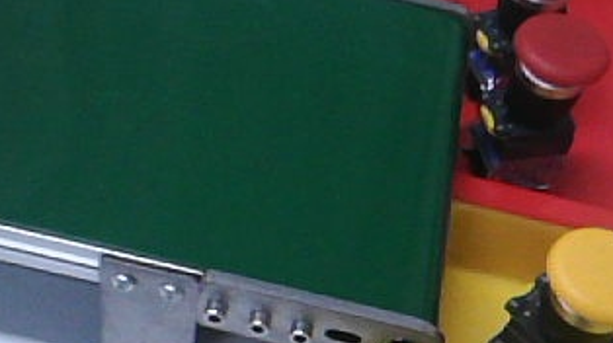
The distance from the camera to the red button located at (559,47) is 377 mm.
A gripper closing on the red button located at (559,47) needs an opening of about 36 mm.
